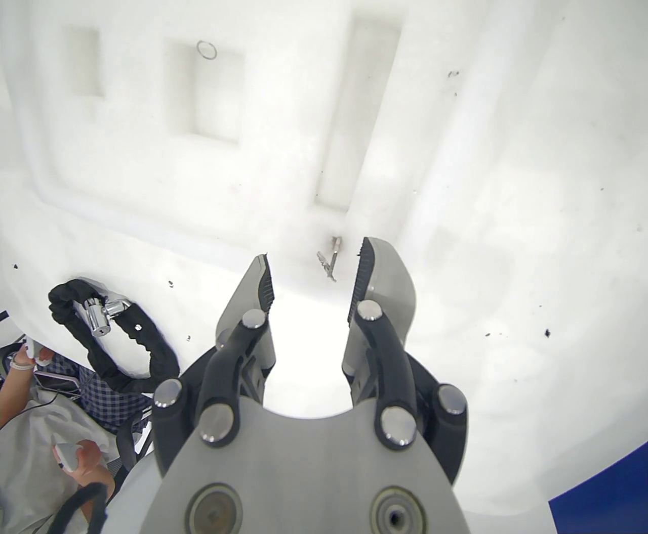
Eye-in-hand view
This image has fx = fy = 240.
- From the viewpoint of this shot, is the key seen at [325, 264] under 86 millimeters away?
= no
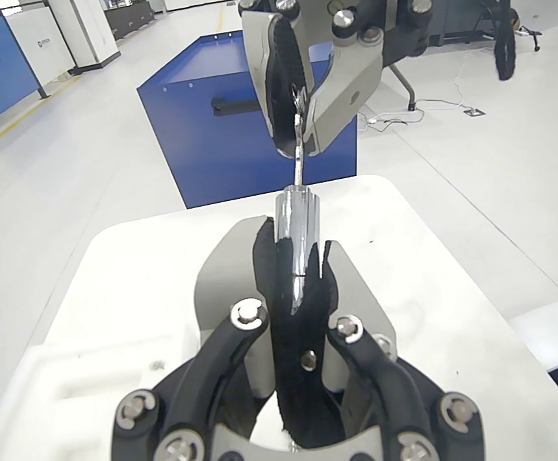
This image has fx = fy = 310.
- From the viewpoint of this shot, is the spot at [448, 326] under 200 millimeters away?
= no
